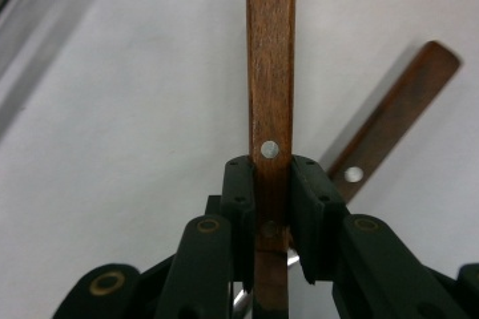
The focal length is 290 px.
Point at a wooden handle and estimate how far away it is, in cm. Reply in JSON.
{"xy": [270, 282], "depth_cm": 9.0}
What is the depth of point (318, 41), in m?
0.117
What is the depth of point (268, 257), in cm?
8.9
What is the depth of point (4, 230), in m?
0.116
